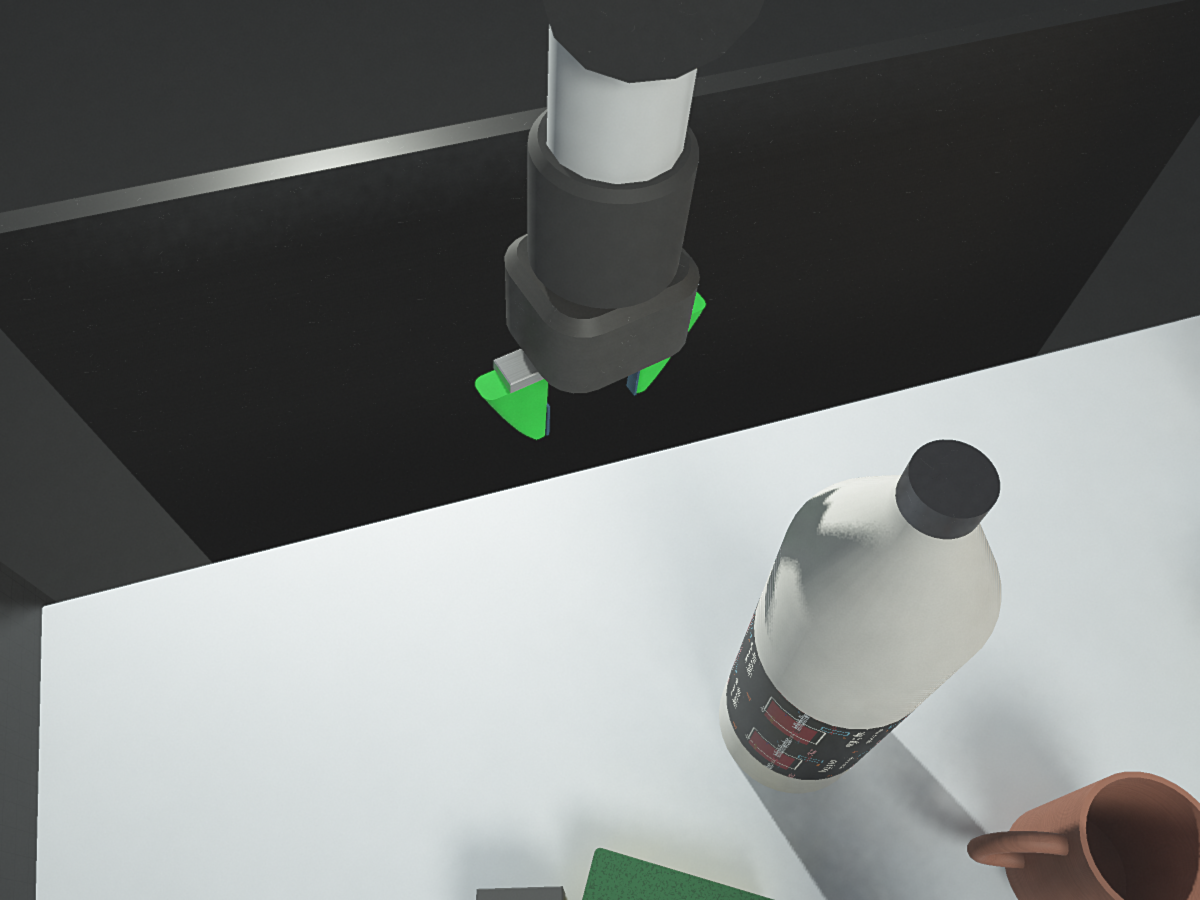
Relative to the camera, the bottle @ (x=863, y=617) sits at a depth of 34.1 centimeters.
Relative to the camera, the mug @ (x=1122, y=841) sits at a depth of 52.1 centimeters.
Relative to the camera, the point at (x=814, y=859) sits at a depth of 53.1 centimeters.
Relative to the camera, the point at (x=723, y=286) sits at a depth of 90.0 centimeters.
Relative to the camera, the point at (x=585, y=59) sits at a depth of 23.5 centimeters.
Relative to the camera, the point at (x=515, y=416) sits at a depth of 37.6 centimeters.
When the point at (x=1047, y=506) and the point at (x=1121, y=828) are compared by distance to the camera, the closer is the point at (x=1121, y=828).
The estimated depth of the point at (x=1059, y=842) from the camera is 45.6 centimeters.
